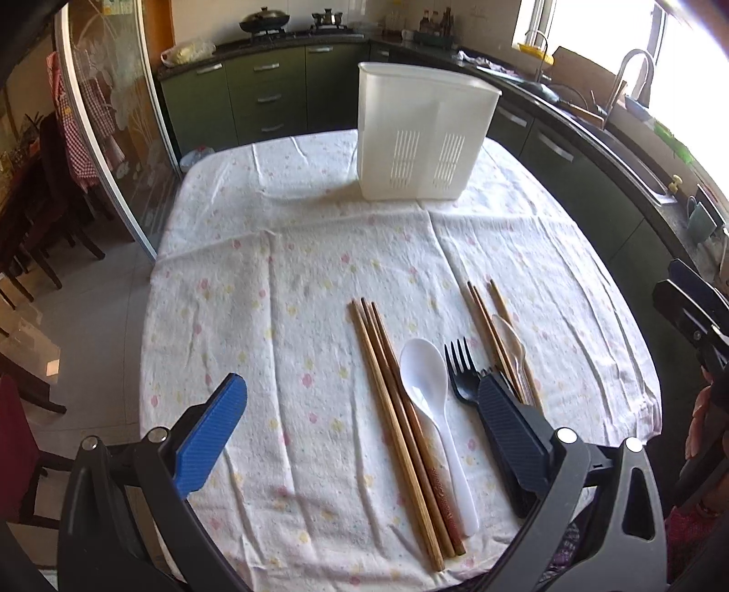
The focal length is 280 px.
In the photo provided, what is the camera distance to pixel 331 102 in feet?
4.95

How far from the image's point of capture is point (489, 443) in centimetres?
18.5

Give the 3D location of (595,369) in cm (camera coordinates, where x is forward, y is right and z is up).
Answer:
(21.8, 25.3, -7.6)

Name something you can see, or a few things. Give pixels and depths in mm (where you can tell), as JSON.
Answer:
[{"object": "white spoon", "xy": [430, 410], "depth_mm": 199}, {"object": "white slotted utensil holder", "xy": [423, 137], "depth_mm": 252}, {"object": "cloth-covered table", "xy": [273, 292], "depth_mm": 248}, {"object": "clear spoon", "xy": [510, 339]}]

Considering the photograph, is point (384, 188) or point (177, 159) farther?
point (177, 159)

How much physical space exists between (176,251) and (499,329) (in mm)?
353

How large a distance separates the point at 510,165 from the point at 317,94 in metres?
1.56

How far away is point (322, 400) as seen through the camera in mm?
201

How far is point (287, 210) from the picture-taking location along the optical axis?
12.11 inches

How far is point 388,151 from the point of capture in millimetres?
265

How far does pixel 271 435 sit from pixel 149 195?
4.567 ft

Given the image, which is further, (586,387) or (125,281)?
(125,281)

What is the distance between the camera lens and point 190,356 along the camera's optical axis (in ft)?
0.68

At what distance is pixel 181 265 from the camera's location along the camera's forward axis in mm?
259

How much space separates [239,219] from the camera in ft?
0.98

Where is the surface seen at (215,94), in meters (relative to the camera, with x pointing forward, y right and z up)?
(1.160, -0.869, 1.212)

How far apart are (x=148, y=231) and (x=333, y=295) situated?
1226 mm

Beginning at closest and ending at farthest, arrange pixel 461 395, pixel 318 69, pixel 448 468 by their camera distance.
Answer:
pixel 448 468, pixel 461 395, pixel 318 69
